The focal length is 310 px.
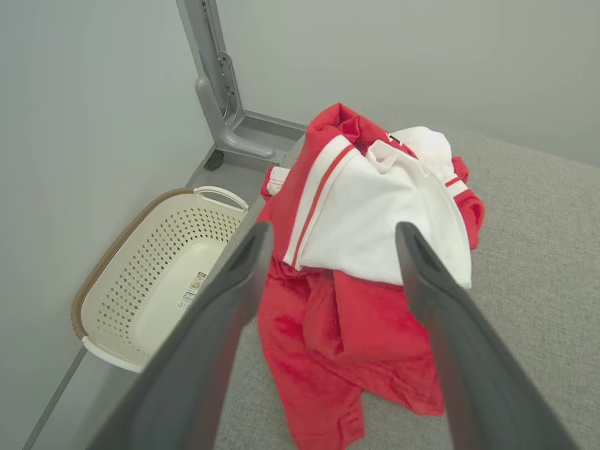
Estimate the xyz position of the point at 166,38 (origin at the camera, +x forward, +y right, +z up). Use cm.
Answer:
(53.1, -23.2, 32.6)

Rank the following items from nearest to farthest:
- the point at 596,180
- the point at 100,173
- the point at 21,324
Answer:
1. the point at 596,180
2. the point at 21,324
3. the point at 100,173

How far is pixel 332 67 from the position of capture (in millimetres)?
664

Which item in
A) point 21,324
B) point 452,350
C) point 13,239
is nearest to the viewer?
point 452,350

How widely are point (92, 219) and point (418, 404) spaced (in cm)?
51.0

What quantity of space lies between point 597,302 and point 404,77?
538 millimetres

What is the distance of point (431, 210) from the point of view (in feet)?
0.629

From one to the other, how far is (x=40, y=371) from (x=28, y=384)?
21mm

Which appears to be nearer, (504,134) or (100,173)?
(100,173)

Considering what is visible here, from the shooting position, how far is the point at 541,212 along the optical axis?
29.5cm

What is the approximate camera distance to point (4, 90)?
1.092 ft

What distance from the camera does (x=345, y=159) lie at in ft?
0.636

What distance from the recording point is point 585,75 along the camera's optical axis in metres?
0.477

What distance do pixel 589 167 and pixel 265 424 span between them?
460 mm

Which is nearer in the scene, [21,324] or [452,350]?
[452,350]

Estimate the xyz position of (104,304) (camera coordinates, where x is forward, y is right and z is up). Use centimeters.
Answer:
(52.8, -32.4, -13.1)

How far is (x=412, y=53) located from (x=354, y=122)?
1.546 ft

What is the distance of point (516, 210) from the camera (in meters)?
0.297

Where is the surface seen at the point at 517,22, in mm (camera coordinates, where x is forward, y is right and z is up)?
(465, 367, 344)

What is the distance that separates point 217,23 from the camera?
2.196ft

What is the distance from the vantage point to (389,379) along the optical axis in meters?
0.201

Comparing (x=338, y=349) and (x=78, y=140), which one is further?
(x=78, y=140)

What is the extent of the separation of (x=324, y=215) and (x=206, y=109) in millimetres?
585
